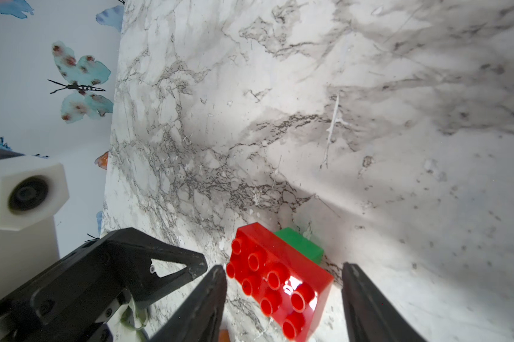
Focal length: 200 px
How far forward, along the gripper's axis, is the lime green brick @ x=302, y=244 from the tips of the jaws?
36mm
Estimate the left/right move needed to align the gripper with the lime green brick @ x=302, y=244.
15mm to the right
